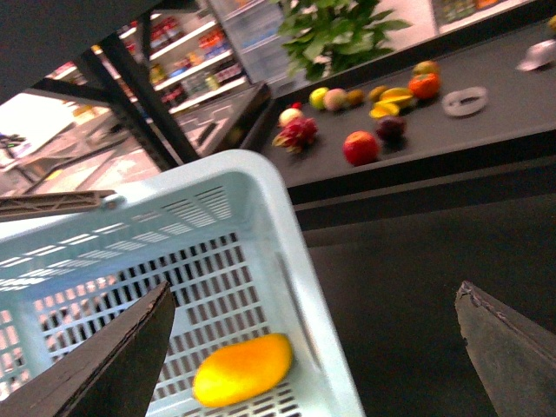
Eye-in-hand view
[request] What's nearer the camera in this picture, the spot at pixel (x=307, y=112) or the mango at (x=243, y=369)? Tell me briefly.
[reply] The mango at (x=243, y=369), it seems.
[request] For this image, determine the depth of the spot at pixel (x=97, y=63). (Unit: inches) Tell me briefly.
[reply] 28.9 in.
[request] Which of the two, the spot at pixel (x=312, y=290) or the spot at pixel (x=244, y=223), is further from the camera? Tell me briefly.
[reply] The spot at pixel (x=244, y=223) is deeper.
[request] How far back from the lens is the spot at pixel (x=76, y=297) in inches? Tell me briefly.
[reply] About 17.3 in.
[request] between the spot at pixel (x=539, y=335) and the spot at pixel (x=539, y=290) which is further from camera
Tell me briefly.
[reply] It's the spot at pixel (x=539, y=290).
